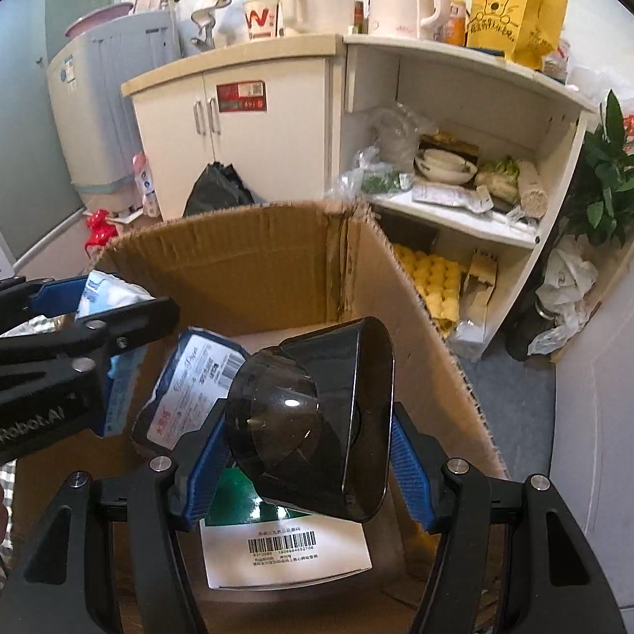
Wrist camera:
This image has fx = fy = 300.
I need the 3D location of the dark plastic cup in the camera's coordinate frame (x right, y down, z forward). What is it in inches?
(0.2, 1.1, 3.6)
